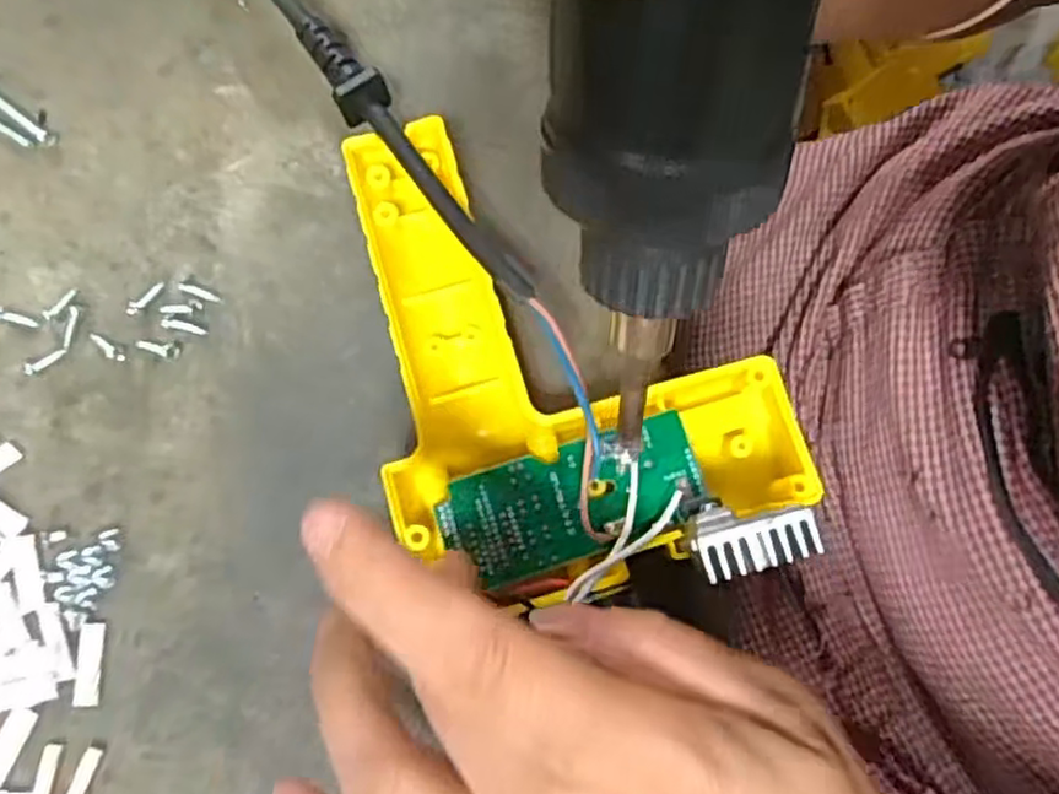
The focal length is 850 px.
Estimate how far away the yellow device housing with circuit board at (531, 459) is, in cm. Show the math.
Endpoints: (344, 141), (821, 549)
Physical size ≈ 18.4 cm
Apparent size = √((821 - 344)² + (549 - 141)²) = 628 px
Distance = focal length × physical size / apparent size = 850 × 18.4 / 628 = 24.9 cm
